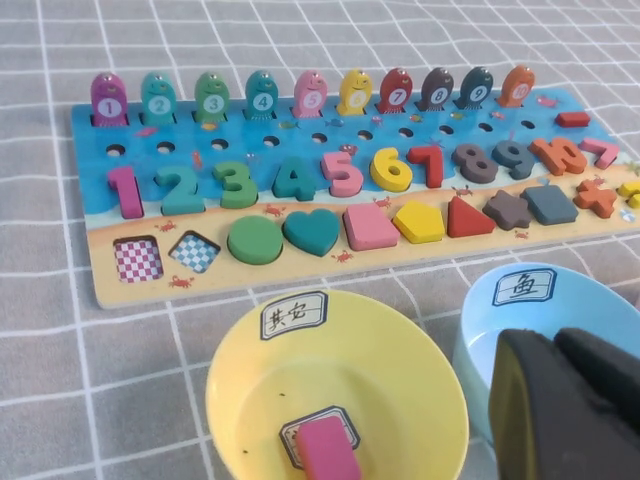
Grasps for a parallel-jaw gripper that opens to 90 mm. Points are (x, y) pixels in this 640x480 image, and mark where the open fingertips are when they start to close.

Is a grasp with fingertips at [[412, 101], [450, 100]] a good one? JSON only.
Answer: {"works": true}

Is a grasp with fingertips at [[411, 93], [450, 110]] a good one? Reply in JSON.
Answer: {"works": true}

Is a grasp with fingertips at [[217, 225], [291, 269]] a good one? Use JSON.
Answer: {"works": true}

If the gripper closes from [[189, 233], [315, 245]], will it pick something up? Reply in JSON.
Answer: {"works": false, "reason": "blocked"}

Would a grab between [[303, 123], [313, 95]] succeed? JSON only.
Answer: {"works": true}

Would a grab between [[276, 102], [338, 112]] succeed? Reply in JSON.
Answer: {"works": true}

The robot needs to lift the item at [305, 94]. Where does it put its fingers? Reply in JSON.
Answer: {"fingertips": [[273, 87], [340, 126]]}

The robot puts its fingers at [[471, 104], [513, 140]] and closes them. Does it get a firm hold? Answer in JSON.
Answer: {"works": false, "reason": "misses"}

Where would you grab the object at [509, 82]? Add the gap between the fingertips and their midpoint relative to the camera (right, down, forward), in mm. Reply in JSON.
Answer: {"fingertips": [[488, 83], [533, 108]], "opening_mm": 46, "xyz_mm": [170, -135, 549]}

